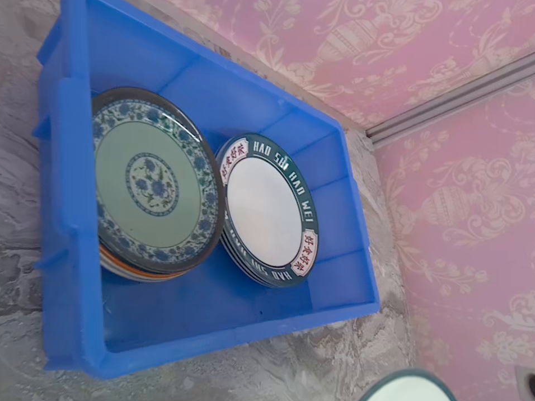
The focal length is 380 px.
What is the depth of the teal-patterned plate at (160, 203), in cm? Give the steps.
True size ≈ 15.1 cm
Opposite edges: (154, 94), (163, 273)
Size in pixels = √((163 − 154)² + (273 − 94)²) = 179 px
Depth = focal length × true size / size in pixels = 380 × 15.1 / 179 = 32.1 cm
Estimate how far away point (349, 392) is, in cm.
54.3
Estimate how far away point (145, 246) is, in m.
0.305
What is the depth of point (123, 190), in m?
0.304
